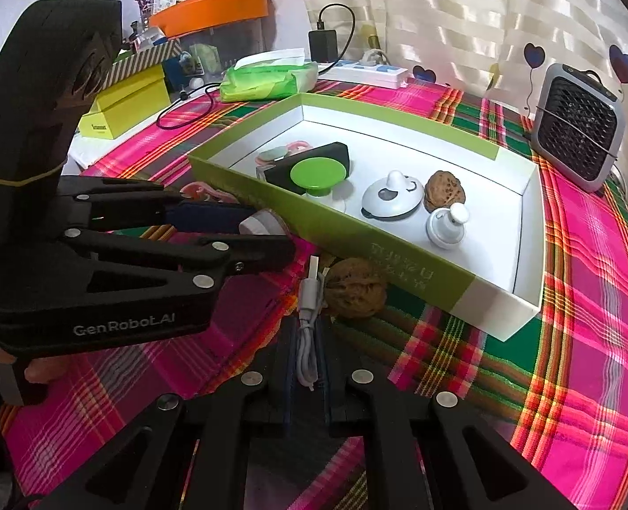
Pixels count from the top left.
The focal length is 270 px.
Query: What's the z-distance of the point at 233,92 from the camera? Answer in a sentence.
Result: The camera is separated from the point at 233,92 by 33.9 centimeters.
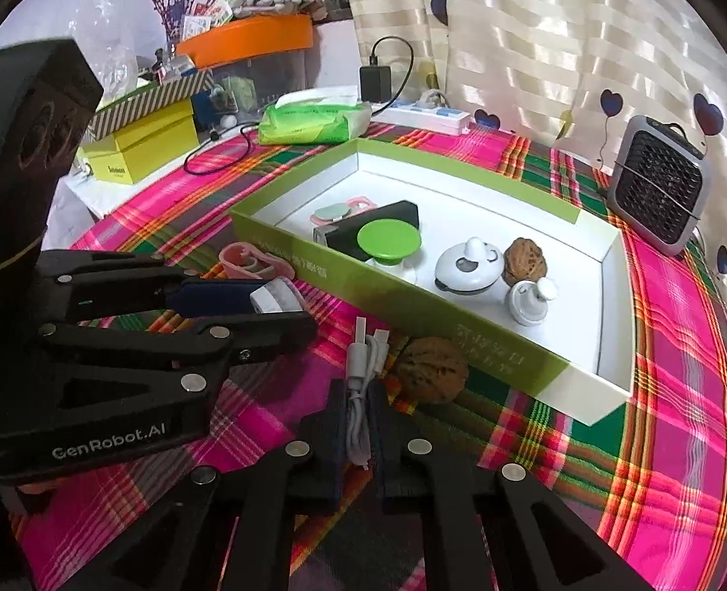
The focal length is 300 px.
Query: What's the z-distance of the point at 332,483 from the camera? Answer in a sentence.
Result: The camera is separated from the point at 332,483 by 6.8 centimeters.
